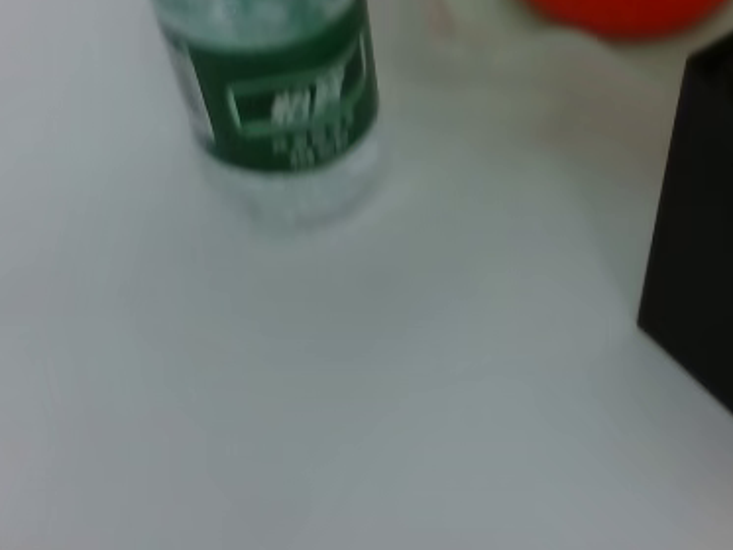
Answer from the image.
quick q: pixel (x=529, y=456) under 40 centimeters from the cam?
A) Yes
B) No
A
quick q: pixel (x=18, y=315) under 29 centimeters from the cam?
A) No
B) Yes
A
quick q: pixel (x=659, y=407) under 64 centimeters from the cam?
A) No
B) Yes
B
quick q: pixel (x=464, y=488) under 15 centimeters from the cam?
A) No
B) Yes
A
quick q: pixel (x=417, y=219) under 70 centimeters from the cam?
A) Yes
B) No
A
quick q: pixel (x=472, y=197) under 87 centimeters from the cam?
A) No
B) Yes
B
